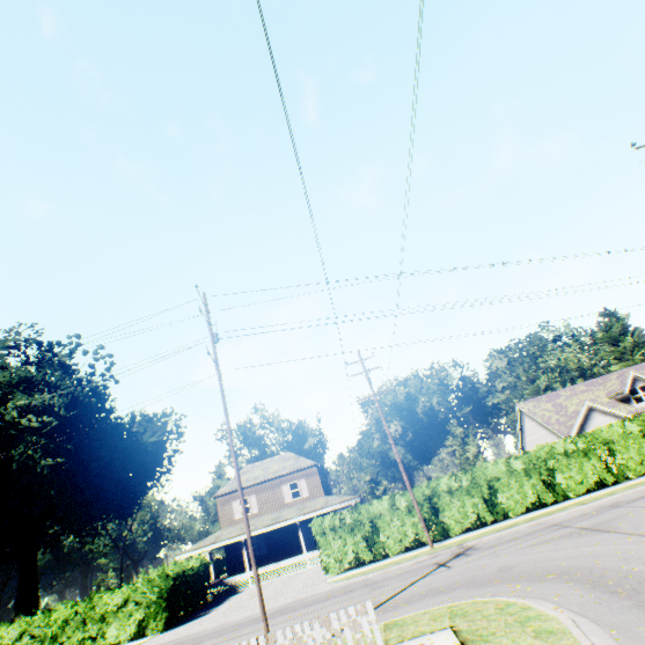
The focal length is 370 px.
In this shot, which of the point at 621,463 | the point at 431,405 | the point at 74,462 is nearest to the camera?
the point at 621,463

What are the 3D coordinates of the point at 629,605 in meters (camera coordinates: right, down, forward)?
(5.84, 5.44, 7.06)

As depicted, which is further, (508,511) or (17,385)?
(17,385)

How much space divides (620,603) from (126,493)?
63413mm

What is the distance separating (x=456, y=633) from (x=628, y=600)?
3.40 metres

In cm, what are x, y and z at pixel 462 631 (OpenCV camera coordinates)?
(301, 673, 785)

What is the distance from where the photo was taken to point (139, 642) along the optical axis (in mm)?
19158

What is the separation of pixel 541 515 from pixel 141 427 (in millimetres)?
45320

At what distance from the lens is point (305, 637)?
7338mm

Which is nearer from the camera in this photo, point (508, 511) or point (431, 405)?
point (508, 511)

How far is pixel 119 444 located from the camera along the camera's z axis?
48088 mm

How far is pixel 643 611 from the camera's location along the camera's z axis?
21.7 ft

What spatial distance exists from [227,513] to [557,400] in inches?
1345

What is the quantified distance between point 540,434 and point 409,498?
69.4ft

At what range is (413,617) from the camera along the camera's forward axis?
9659 mm

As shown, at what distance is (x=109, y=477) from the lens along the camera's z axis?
48193 millimetres

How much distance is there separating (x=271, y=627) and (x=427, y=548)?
10.1 meters

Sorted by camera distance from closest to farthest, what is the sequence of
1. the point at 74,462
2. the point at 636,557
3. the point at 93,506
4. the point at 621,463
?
1. the point at 636,557
2. the point at 621,463
3. the point at 74,462
4. the point at 93,506

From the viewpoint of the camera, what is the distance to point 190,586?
26.7 metres

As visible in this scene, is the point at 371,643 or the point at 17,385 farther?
the point at 17,385

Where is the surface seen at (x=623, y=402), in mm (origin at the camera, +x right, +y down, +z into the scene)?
(27114, 7458, 34165)

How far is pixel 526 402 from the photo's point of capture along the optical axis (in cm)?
3851

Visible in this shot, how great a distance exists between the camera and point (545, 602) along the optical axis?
27.2ft
